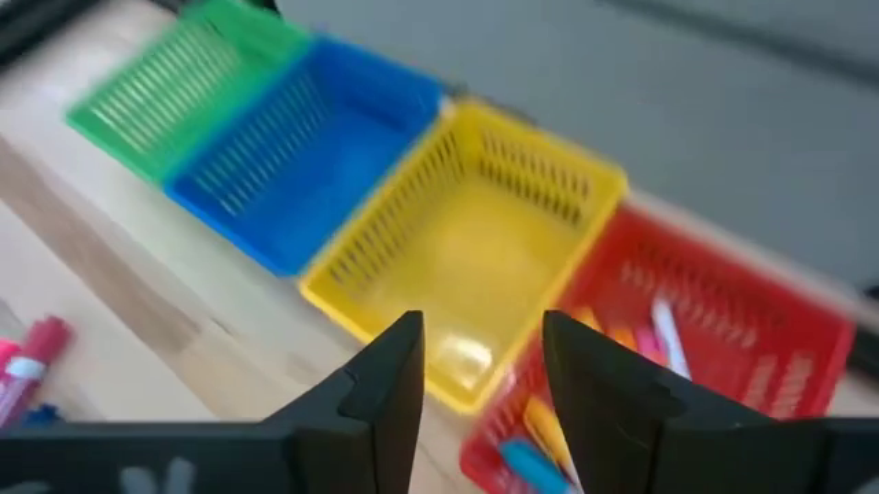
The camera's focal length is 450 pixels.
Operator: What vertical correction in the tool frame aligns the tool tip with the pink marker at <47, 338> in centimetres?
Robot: down by 9.7 centimetres
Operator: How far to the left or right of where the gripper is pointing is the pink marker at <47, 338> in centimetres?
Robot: left by 26.3 centimetres
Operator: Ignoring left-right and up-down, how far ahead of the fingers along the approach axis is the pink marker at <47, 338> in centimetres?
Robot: ~14.8 centimetres
